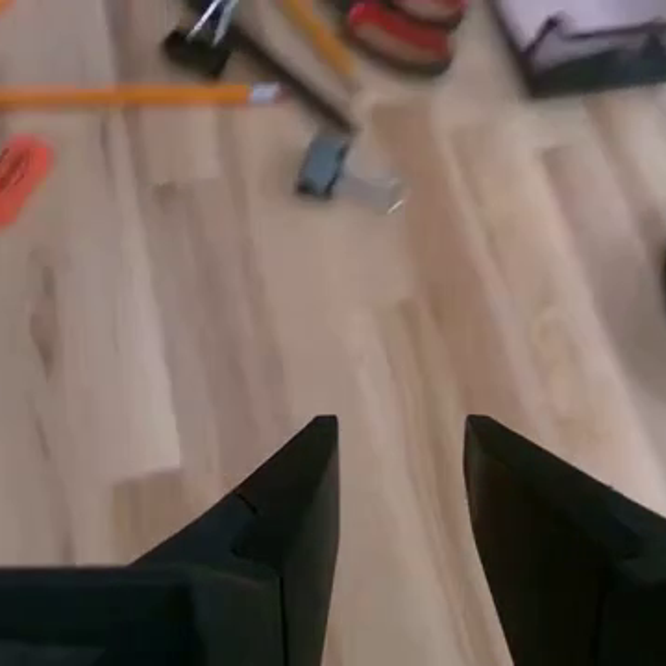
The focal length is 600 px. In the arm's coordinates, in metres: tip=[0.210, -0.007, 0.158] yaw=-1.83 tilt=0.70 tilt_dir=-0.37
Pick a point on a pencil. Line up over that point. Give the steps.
Pencil: pixel (39, 95)
Where the gripper would land: (342, 501)
Offset right in the picture ≈ -0.161 m
Offset up in the picture ≈ 0.200 m
Picture right, in the arm's axes = (cos(yaw), sin(yaw)) = (cos(-1.83), sin(-1.83)) = (-0.256, -0.967)
Picture up, in the arm's axes = (-sin(yaw), cos(yaw)) = (0.967, -0.256)
Move = offset right × picture right + offset up × picture up = -0.161 × (-0.256, -0.967) + 0.200 × (0.967, -0.256) = (0.235, 0.104) m
Target = tip + move = (0.210, -0.007) + (0.235, 0.104) = (0.445, 0.097) m
Length of the move = √(0.235² + 0.104²) = 0.257 m
Already lined up (within 0.02 m)? 0.257 ≥ 0.02, so no
